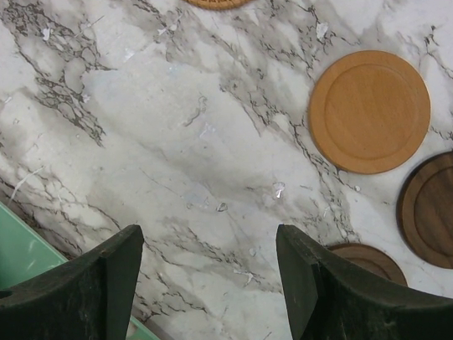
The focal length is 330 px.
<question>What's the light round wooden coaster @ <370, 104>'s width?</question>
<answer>90 mm</answer>
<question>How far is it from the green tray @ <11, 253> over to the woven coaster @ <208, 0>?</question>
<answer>241 mm</answer>
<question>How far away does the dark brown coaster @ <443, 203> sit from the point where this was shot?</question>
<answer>246 mm</answer>
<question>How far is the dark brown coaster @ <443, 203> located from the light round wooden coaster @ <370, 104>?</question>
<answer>93 mm</answer>
